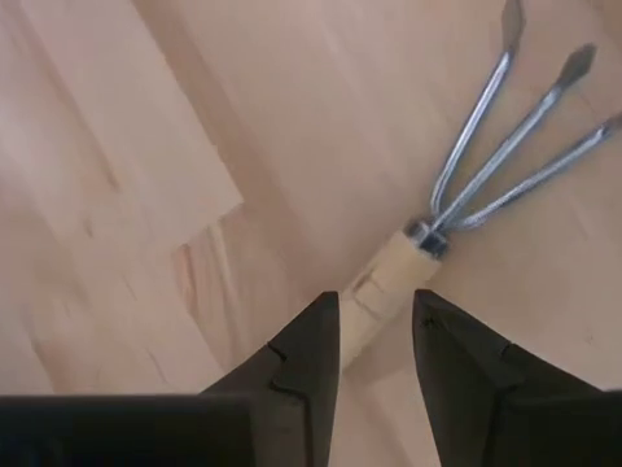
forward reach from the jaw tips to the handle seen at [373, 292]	1.5 cm
